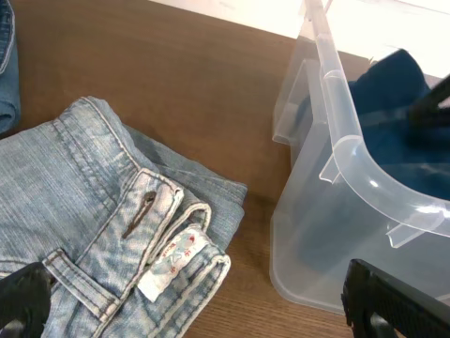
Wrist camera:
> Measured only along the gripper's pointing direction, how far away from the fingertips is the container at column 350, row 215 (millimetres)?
51 millimetres.
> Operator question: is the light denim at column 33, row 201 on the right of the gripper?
Nope.
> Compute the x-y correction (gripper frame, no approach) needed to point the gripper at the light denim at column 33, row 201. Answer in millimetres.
Left by 104 millimetres, down by 30 millimetres.
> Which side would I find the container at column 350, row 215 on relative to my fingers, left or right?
Right.
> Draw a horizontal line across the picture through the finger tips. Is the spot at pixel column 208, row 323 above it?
Nope.
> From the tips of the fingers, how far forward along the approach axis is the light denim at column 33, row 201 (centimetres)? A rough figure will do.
9 centimetres.
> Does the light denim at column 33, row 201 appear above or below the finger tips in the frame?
Above.
